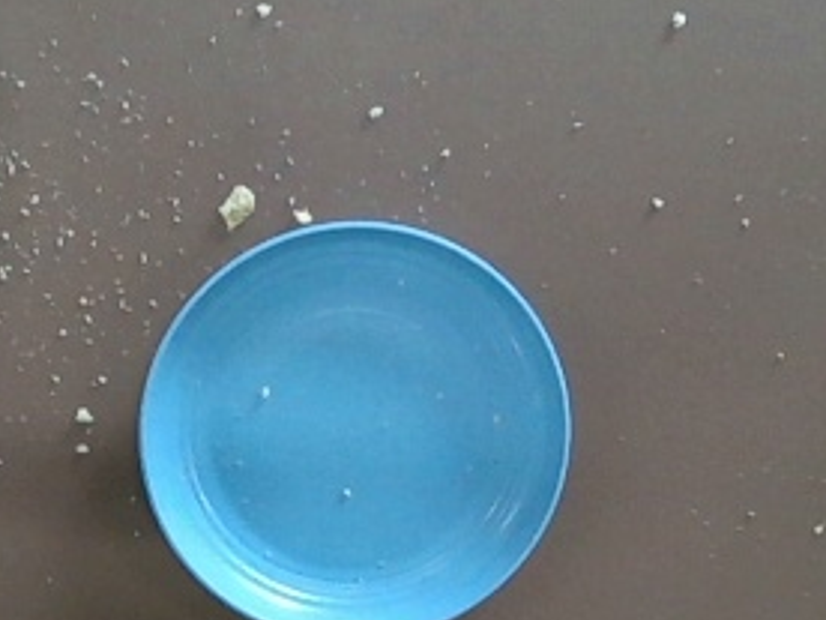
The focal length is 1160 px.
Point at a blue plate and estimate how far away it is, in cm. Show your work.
Location: (357, 408)
Opposite edges: (205, 582), (505, 281)
Size in pixels = √((505 − 205)² + (582 − 281)²) = 425 px
Actual size ≈ 19.5 cm
Distance from the camera = focal length × actual size / size in pixels = 1160 × 19.5 / 425 = 53.2 cm
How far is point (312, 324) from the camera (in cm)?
53.6
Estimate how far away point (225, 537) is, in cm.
55.7
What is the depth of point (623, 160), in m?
0.53
